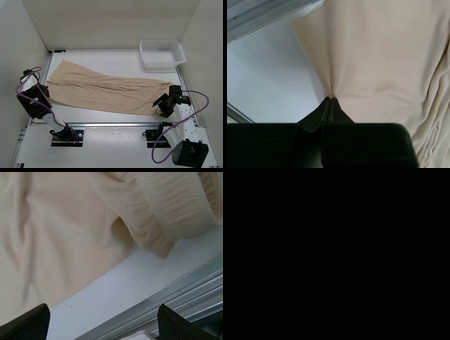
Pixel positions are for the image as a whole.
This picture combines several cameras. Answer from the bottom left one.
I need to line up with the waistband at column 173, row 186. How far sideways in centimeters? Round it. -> 4 cm to the right
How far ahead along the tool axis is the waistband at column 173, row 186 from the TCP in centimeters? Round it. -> 3 cm
